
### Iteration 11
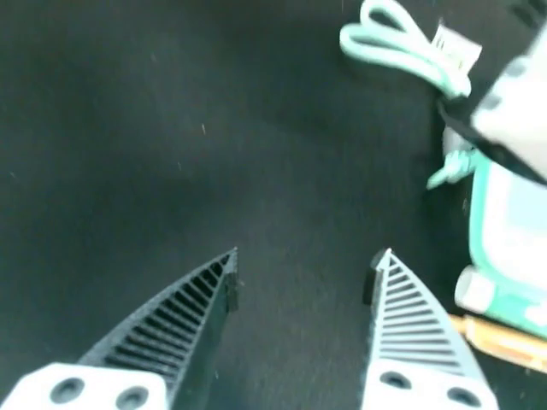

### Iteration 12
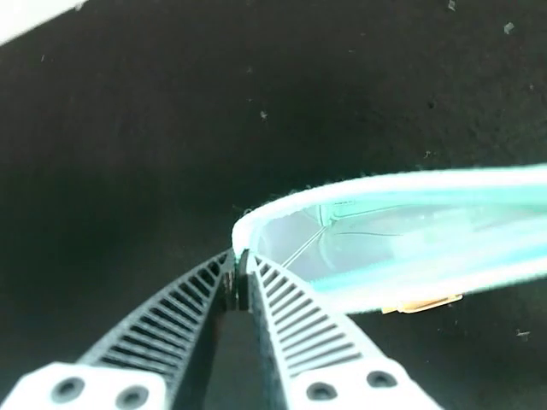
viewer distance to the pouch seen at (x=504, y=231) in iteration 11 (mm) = 202
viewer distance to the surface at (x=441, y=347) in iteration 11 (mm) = 91
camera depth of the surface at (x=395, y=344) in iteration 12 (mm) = 285
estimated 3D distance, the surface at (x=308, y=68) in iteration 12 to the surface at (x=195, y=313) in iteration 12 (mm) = 263
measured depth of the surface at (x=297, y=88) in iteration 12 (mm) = 320
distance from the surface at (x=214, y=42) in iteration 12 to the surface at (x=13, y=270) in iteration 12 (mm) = 271
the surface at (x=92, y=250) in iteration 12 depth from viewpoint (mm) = 340
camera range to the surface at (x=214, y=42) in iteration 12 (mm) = 339
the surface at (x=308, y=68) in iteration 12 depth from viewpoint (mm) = 321
